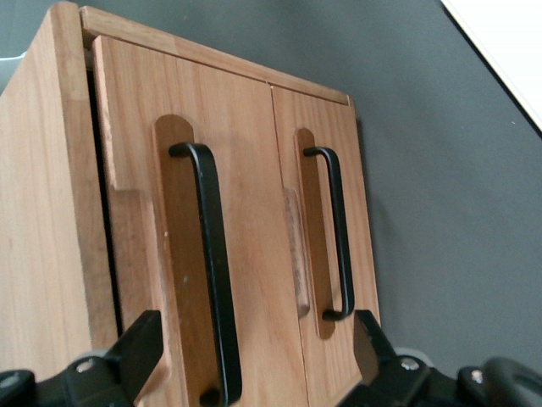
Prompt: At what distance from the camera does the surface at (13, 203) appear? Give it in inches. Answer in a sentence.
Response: Measured from the camera, the surface at (13, 203) is 9.3 inches away.

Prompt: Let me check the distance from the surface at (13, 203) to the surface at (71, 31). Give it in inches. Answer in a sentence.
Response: The direct distance between the surface at (13, 203) and the surface at (71, 31) works out to 5.3 inches.

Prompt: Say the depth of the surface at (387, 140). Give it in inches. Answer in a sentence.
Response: The surface at (387, 140) has a depth from the camera of 15.4 inches.

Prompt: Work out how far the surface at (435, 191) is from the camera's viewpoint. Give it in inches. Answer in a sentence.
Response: The distance between the lens and the surface at (435, 191) is 14.2 inches.

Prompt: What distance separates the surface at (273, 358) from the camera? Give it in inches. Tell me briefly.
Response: The surface at (273, 358) is at a depth of 10.0 inches.

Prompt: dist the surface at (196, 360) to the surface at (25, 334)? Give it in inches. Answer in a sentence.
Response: The vector from the surface at (196, 360) to the surface at (25, 334) has a length of 5.5 inches.

